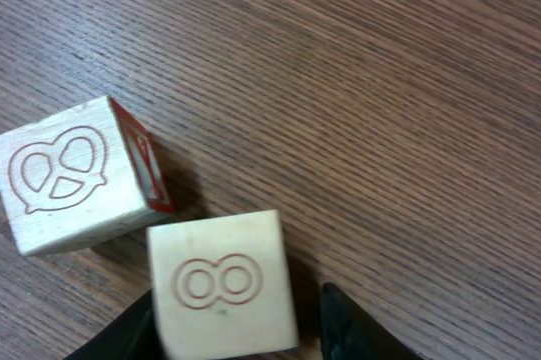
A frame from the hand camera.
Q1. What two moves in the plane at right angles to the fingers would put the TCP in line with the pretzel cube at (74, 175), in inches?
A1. left 1.5, then up 1.6

